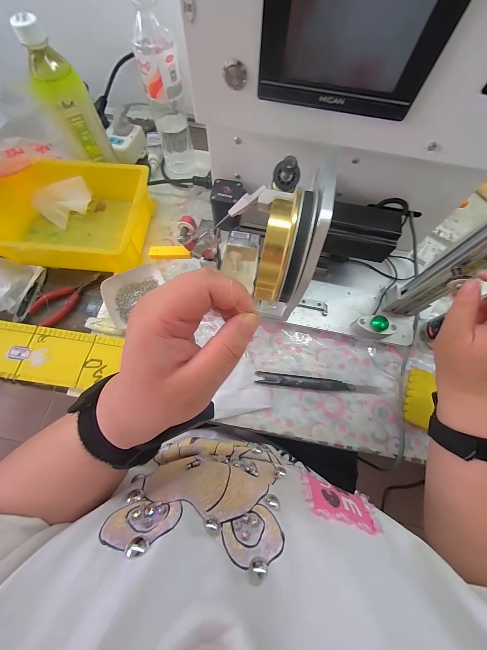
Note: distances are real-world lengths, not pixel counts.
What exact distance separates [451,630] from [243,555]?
0.413ft

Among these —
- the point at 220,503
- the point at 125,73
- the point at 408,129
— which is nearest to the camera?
the point at 220,503

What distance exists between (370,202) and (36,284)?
21.16 inches

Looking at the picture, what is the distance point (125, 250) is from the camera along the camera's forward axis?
1.194 feet

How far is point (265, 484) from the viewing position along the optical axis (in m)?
0.228

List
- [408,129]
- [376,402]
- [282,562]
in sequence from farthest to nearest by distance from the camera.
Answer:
[376,402]
[408,129]
[282,562]

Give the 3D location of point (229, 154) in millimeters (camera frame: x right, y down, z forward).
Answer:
(-19, -229, 326)

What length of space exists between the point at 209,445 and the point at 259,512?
126 mm

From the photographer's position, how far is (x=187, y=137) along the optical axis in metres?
0.468

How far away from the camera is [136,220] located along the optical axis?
380 mm

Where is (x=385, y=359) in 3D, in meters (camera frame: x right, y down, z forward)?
(0.223, 0.054, 0.382)

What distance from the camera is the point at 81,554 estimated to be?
0.157 meters

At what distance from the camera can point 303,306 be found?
1.246 ft

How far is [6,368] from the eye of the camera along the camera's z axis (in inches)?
13.59

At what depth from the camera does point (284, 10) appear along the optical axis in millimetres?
177

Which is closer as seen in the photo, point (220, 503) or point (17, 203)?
point (220, 503)

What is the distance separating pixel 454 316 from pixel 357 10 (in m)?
0.461

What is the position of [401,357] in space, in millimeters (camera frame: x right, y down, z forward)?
(244, 49, 374)

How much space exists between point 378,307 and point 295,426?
22.5 cm

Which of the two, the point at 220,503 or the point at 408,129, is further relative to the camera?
the point at 408,129

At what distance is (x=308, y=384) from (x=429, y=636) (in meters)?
0.239

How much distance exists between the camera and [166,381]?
0.402ft

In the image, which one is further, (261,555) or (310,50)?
(310,50)
